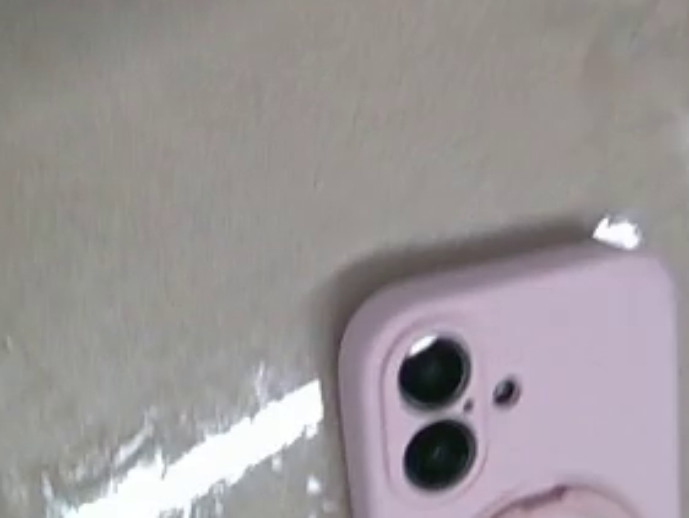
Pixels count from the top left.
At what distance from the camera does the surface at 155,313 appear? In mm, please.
179 mm.
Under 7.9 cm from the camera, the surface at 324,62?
Nope.
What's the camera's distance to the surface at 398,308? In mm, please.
186 mm.
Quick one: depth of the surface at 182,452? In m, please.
0.188 m.
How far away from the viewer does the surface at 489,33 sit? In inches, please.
7.5 in.
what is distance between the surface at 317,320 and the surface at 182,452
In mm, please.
37 mm.
